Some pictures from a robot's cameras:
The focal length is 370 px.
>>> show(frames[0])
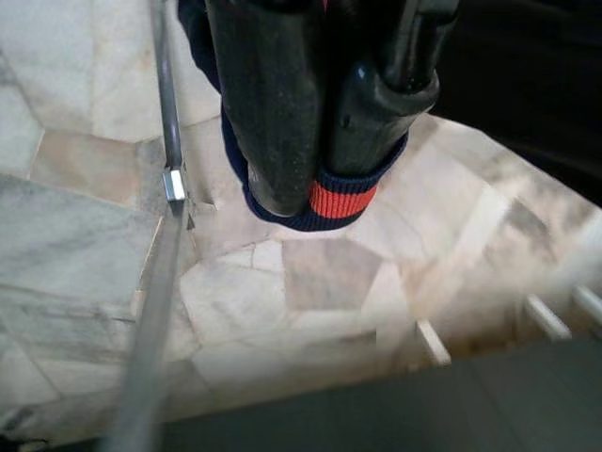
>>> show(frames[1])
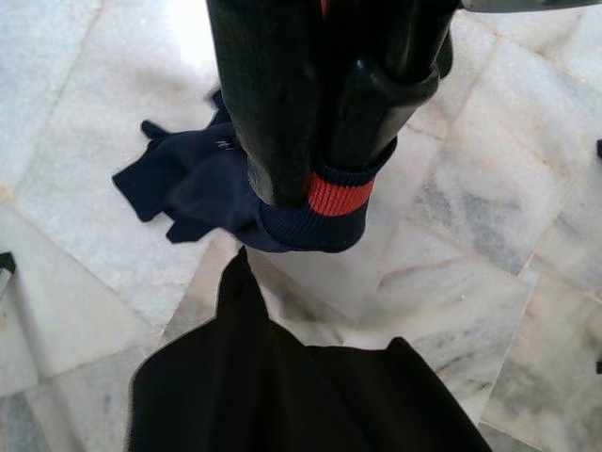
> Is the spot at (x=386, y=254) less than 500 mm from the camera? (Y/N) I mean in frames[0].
N.
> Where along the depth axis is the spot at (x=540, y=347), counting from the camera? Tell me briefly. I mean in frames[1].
Around 745 mm.
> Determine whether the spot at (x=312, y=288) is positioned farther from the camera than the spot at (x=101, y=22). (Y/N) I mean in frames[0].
Y.
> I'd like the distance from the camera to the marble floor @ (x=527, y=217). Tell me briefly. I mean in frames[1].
I'd say 689 mm.
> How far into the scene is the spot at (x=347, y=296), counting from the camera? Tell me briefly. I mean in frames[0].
Close to 1101 mm.
